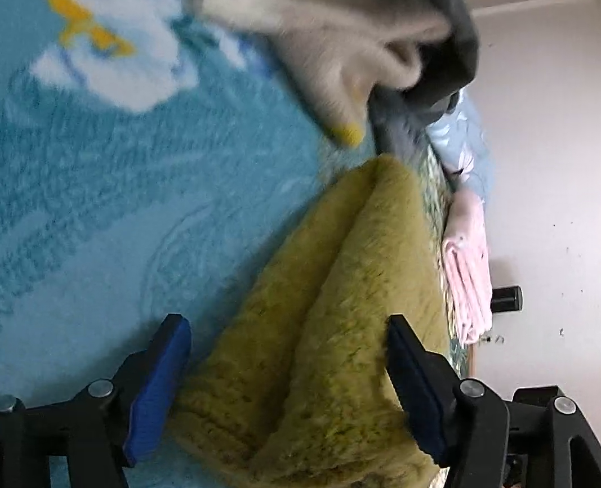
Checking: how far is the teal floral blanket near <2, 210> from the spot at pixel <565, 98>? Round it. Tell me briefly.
Roughly 252 cm in a straight line.

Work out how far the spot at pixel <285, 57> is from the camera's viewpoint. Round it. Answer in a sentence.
Its depth is about 23 cm.

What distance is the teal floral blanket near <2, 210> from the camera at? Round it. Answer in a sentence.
The depth is 8 cm.

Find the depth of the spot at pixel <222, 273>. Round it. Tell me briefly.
Close to 16 cm.

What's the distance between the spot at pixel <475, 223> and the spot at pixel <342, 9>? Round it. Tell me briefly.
About 53 cm, straight-line.

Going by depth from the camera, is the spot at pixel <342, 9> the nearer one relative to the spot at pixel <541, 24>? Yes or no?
Yes.

